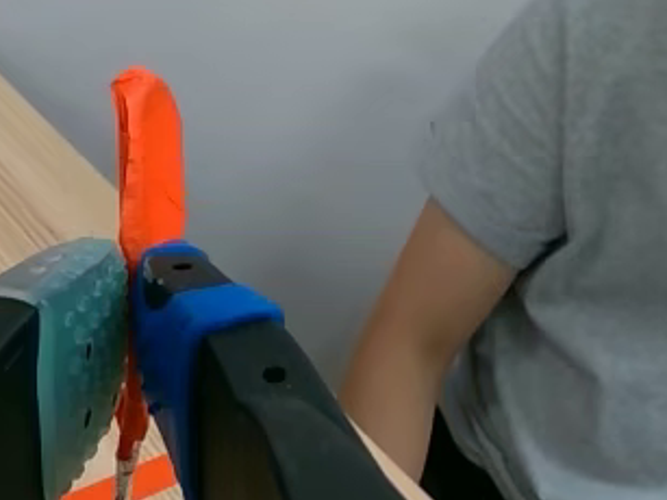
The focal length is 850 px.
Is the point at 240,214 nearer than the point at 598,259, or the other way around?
the point at 598,259

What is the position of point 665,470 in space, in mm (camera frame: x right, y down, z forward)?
(246, 165, 673)

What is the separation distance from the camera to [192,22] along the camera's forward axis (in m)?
0.884

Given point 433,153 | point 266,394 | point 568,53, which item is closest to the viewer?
point 266,394

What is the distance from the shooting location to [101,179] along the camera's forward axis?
2.168 ft

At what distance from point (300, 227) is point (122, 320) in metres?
0.903

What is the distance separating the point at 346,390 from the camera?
28.76 inches

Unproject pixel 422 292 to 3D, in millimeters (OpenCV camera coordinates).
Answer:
(71, 35, 714)

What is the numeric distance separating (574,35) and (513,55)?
4.7cm

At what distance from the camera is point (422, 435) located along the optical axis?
2.338 ft

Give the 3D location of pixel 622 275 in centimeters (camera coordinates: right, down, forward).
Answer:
(21.3, 1.9, 67.0)

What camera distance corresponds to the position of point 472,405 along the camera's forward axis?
0.774 meters

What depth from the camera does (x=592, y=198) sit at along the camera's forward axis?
0.658 m

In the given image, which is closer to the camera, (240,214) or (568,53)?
(568,53)

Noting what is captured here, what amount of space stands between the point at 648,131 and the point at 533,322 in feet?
0.598

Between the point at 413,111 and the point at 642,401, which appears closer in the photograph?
the point at 642,401

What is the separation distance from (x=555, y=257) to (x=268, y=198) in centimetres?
40.1

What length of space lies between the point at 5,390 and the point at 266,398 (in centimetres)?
2.9

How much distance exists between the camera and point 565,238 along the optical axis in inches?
27.56

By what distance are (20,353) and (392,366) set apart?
2.072ft

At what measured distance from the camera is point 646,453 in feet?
2.225

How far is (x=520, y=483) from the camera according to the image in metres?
0.716

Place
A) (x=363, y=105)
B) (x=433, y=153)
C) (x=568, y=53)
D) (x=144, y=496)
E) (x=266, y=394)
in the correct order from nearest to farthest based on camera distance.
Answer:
(x=266, y=394)
(x=144, y=496)
(x=568, y=53)
(x=433, y=153)
(x=363, y=105)
